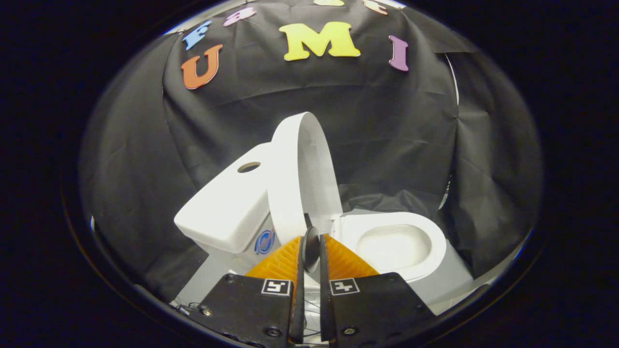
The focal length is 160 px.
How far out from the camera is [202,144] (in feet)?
2.60

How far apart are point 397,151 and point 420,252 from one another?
0.77 metres

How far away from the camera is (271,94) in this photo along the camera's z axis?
0.70 metres

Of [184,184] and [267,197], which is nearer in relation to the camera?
[267,197]

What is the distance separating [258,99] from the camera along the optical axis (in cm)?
71.6

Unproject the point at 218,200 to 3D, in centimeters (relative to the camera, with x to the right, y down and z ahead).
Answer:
(-13.6, 4.0, 19.1)

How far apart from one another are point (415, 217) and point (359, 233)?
8.98 inches

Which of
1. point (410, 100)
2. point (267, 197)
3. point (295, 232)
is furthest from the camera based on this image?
point (410, 100)

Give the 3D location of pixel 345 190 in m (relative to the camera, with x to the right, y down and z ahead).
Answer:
(0.233, 0.118, 1.147)

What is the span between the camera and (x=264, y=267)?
86 mm

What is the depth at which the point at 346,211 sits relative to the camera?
3.816 ft

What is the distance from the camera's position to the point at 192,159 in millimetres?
804

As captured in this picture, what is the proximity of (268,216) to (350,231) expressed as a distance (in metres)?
0.34

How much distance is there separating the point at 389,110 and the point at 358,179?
0.58 meters

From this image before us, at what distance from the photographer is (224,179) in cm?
24.8

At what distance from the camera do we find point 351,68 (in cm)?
61.9

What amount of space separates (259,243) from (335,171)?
0.89 m

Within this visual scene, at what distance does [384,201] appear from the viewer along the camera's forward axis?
111.9 centimetres

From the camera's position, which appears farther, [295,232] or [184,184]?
[184,184]

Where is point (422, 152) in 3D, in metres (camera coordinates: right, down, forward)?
(0.733, -0.186, 0.852)

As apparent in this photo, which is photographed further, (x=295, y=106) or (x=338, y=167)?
(x=338, y=167)

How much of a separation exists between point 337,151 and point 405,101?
593 millimetres

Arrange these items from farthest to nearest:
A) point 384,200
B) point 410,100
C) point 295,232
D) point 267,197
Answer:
1. point 384,200
2. point 410,100
3. point 267,197
4. point 295,232
